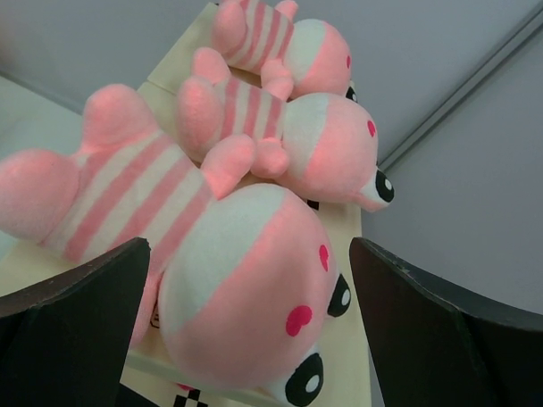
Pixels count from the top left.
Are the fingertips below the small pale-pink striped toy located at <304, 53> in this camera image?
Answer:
yes
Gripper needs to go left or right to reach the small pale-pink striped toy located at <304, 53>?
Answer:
right
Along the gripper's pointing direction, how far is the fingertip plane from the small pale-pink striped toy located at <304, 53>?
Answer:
276 mm
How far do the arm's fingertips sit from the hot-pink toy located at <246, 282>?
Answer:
23 mm
